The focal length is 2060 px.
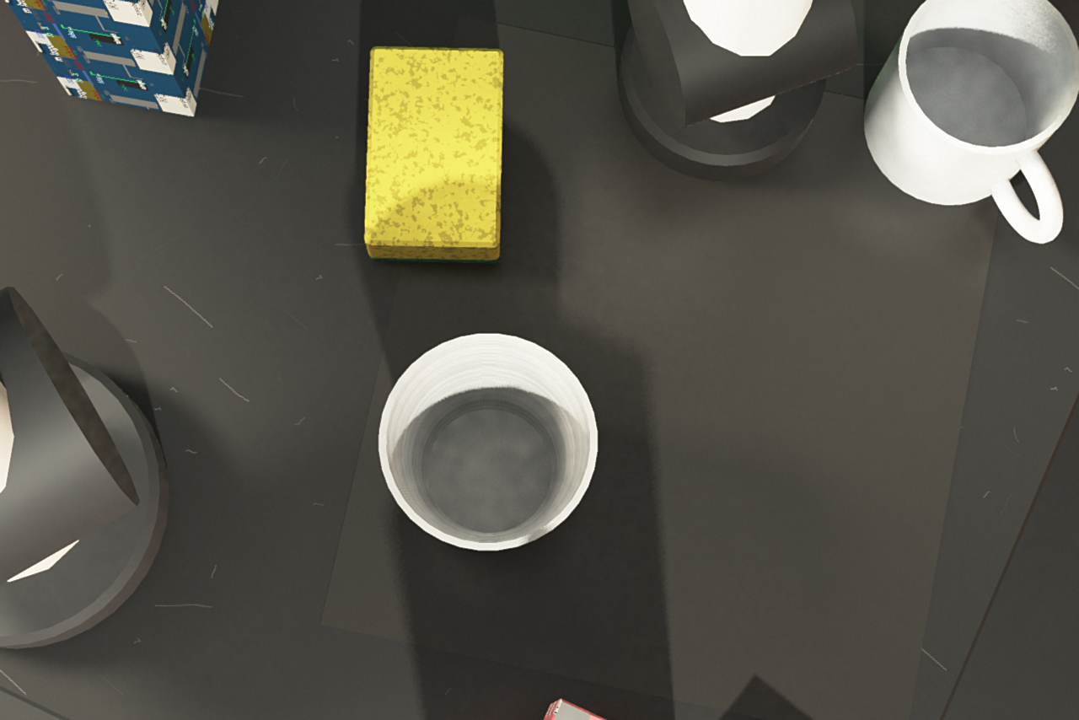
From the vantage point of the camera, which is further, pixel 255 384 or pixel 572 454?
pixel 255 384

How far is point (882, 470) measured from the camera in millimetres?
957

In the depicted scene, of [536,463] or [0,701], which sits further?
[0,701]

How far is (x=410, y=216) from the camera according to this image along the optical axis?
3.077 ft

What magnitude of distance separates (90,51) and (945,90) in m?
0.400

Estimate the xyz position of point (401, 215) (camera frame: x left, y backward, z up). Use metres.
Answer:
(0.063, -0.938, 0.066)

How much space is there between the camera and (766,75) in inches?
34.37

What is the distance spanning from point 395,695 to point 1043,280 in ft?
1.183

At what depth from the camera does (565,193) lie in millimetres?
977

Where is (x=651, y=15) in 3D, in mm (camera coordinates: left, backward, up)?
(-47, -875, 146)

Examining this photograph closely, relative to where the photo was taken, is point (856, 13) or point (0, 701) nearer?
point (856, 13)

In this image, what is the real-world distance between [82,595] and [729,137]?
0.357m

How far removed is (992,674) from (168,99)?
3.145 feet

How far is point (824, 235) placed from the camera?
3.203 feet

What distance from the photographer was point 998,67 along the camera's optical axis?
98.8 cm

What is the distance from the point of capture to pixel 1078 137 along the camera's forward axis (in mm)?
988

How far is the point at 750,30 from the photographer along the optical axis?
0.840m

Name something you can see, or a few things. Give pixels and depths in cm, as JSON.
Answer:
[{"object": "mug", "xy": [976, 100], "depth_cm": 98.5}]
